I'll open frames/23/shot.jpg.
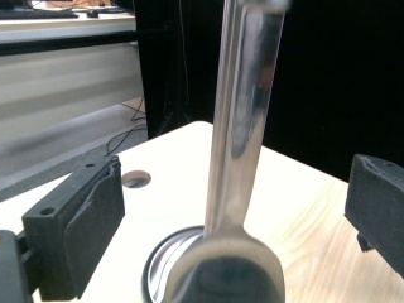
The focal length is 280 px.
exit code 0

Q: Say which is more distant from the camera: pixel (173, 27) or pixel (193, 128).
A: The more distant is pixel (173, 27).
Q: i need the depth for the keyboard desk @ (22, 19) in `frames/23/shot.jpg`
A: About 1.30 m.
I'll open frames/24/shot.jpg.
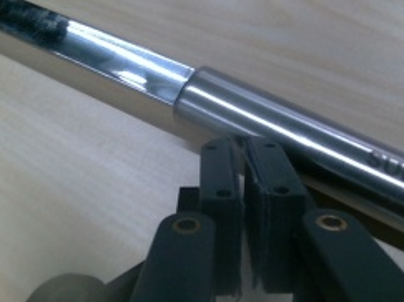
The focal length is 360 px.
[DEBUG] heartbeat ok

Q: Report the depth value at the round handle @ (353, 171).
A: Looks like 0.09 m.
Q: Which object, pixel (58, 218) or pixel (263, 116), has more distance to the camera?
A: The farther one is pixel (58, 218).
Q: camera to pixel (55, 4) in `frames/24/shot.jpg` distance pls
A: The camera is 0.16 m from pixel (55, 4) in `frames/24/shot.jpg`.
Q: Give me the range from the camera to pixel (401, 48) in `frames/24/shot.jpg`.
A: About 0.13 m from the camera.
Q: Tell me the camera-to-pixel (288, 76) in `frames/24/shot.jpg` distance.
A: Maybe 0.13 m.
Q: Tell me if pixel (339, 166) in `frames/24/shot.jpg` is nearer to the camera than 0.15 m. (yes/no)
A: Yes
